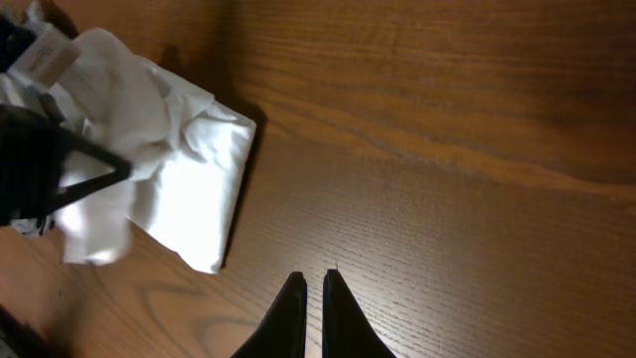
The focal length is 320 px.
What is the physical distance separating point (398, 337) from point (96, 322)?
0.402 metres

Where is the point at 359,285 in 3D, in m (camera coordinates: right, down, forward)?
(0.037, 0.089, 0.266)

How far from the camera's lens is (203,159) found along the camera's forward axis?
12.53 inches

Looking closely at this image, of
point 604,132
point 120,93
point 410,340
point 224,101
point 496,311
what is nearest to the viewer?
point 604,132

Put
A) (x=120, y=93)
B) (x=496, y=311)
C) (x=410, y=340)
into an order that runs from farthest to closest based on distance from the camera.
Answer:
1. (x=120, y=93)
2. (x=410, y=340)
3. (x=496, y=311)

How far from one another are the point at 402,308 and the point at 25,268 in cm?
59.2

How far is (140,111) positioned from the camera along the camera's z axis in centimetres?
30.1

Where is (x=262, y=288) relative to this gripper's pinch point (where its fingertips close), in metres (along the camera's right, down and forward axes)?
(-0.050, 0.072, 0.214)

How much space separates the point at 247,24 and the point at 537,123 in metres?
0.272

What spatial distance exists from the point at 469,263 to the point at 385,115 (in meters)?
0.128

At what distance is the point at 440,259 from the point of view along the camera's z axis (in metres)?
0.239

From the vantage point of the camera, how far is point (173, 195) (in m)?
0.345

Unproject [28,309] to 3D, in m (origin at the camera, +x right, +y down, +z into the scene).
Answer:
(-0.450, 0.207, 0.502)

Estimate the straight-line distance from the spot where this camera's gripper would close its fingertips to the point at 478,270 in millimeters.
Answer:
180

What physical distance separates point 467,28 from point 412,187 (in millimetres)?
124

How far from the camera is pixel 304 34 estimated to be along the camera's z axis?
0.297 m

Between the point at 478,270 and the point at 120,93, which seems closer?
the point at 478,270

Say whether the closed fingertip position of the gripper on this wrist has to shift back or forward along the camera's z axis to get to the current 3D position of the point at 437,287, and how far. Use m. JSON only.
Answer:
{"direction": "forward", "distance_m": 0.145}

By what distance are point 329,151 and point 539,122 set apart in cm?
15.4

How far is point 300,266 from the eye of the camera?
0.291m

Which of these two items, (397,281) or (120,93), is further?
(120,93)

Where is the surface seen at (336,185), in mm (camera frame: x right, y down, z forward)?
(18, 7, 278)

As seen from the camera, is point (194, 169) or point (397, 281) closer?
point (397, 281)

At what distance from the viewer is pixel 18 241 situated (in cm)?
52.1

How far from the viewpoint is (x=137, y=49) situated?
0.402 m

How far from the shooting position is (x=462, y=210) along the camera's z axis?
234 millimetres

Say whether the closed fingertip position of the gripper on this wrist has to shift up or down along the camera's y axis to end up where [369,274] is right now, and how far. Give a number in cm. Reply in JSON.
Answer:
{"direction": "down", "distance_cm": 4.5}
